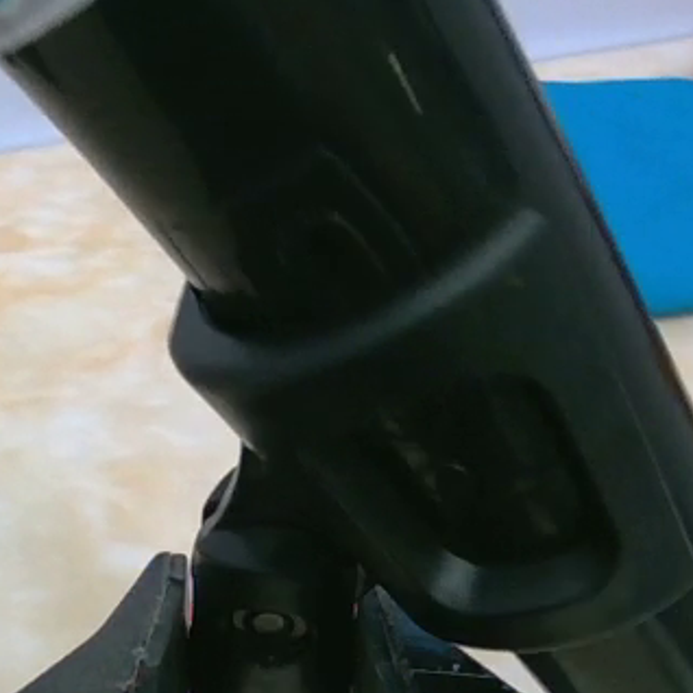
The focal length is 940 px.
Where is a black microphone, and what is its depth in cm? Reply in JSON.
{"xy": [282, 83], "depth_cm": 6.5}
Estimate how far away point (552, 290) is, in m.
0.07
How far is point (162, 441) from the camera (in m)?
0.36
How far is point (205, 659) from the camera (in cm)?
12.0
